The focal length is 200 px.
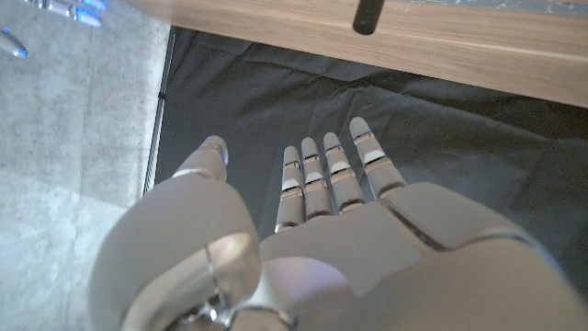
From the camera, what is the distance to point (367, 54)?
1.619 ft

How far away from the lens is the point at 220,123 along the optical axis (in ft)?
2.53

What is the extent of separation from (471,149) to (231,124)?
2.289ft

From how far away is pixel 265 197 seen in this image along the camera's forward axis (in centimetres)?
71.0

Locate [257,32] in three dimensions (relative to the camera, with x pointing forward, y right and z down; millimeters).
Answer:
(585, -91, -364)

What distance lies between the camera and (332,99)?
592mm

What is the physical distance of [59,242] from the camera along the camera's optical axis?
79.7cm

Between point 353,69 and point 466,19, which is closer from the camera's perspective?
point 466,19

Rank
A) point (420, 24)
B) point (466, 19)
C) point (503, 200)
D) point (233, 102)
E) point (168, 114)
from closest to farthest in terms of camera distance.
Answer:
point (466, 19), point (420, 24), point (503, 200), point (233, 102), point (168, 114)

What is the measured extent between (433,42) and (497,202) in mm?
361

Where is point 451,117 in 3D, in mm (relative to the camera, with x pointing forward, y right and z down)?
(486, 386, -117)

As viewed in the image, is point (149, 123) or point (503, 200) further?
point (149, 123)

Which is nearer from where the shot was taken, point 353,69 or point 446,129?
point 446,129

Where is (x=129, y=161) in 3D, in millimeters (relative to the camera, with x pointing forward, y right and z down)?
(907, -711, -39)

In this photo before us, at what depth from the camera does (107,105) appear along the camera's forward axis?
0.77 meters

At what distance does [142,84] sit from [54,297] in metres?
0.89

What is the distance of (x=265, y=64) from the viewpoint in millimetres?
675

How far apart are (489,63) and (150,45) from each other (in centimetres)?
107.1

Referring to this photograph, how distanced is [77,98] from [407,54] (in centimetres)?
100.4

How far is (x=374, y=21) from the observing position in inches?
5.17

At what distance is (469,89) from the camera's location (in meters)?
0.47

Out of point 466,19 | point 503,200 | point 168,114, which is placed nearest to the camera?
point 466,19

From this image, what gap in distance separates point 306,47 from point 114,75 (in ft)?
2.37
